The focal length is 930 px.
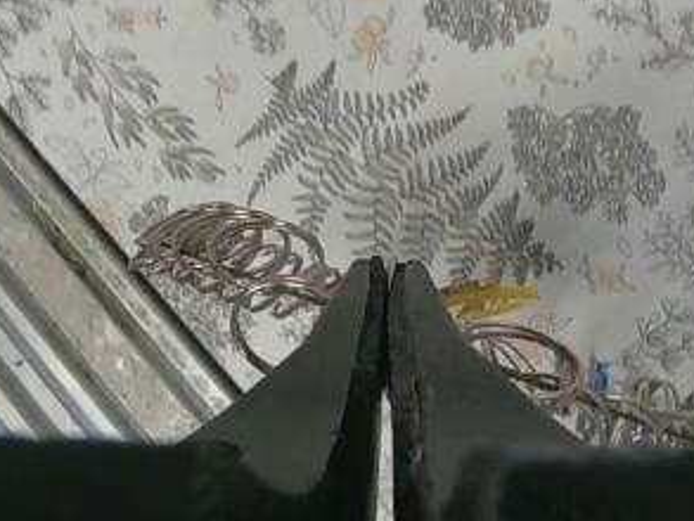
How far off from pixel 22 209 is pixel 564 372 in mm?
265

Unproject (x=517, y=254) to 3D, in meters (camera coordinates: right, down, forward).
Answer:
(0.076, -0.003, 0.412)

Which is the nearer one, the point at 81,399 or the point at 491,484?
the point at 491,484

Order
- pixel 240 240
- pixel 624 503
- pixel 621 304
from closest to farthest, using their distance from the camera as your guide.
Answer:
pixel 624 503 → pixel 621 304 → pixel 240 240

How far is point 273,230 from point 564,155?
13.7 cm

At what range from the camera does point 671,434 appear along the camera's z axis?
396 mm

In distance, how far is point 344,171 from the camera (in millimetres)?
426

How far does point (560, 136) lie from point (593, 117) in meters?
0.017

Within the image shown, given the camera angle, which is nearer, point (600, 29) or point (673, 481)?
point (673, 481)

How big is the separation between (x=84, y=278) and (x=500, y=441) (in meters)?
0.390

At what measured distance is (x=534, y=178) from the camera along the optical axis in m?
0.411

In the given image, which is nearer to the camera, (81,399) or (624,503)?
(624,503)

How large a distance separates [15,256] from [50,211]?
2.7 cm

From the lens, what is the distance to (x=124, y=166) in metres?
0.444

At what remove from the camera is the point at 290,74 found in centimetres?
43.2

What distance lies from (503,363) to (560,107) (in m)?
0.117

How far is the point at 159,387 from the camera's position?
1.438ft

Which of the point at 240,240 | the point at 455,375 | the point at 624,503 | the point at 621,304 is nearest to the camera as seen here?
the point at 624,503

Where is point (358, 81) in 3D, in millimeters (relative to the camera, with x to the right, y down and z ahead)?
(6, -83, 426)

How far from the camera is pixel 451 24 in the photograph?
0.419m

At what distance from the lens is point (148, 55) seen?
44.4 centimetres

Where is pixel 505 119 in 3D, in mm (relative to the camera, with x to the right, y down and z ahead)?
(72, -64, 414)

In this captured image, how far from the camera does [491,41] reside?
41.6 cm
